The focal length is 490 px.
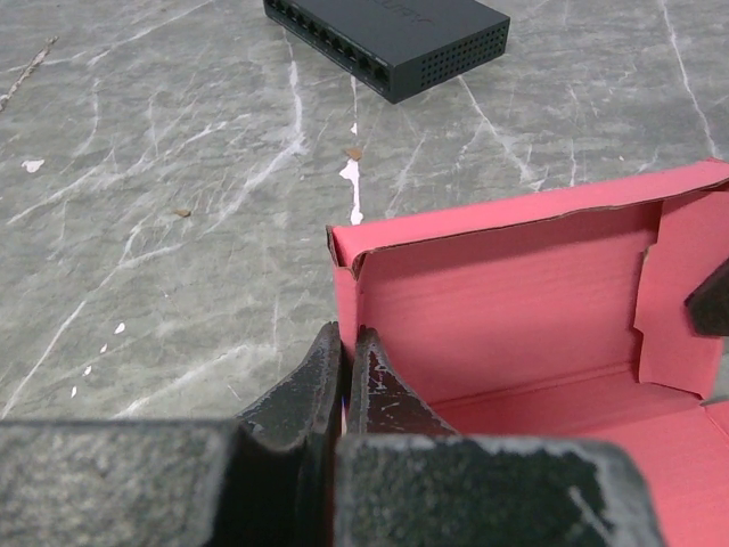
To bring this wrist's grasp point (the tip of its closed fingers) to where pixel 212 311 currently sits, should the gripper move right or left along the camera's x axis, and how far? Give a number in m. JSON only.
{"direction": "left", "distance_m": 0.063}

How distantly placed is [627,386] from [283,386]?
144 millimetres

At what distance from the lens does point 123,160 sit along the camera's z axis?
27.9 cm

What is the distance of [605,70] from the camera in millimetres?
326

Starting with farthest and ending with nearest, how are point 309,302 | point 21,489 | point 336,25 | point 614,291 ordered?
point 336,25 → point 309,302 → point 614,291 → point 21,489

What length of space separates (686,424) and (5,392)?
0.838ft

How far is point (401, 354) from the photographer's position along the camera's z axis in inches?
6.51

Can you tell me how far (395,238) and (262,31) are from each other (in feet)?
1.017

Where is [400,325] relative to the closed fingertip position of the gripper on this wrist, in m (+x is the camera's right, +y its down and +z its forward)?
(0.014, -0.002, 0.010)

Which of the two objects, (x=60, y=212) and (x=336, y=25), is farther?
(x=336, y=25)

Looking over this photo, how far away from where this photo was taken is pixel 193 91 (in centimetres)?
32.1

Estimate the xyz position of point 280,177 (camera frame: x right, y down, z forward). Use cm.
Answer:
(-4.5, -5.1, 26.5)

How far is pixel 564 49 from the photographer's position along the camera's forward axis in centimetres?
34.3

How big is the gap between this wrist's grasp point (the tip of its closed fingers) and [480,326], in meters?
0.044

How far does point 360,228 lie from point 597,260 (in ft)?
0.272

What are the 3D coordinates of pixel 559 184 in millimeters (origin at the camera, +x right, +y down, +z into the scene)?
(103, -47, 256)

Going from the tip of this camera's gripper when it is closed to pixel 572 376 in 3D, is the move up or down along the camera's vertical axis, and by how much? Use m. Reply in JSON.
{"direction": "down", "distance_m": 0.020}

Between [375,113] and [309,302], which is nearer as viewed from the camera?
[309,302]

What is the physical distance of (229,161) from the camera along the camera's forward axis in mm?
275

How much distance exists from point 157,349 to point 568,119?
257mm

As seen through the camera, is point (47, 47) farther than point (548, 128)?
Yes

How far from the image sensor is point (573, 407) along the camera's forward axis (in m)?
0.177

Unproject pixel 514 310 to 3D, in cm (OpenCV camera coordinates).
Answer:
(5.0, 1.2, 16.4)

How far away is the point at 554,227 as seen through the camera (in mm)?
152

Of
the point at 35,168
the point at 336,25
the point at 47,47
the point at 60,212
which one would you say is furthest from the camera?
the point at 47,47

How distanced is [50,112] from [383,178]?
0.217 m

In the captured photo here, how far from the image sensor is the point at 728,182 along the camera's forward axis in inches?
5.54
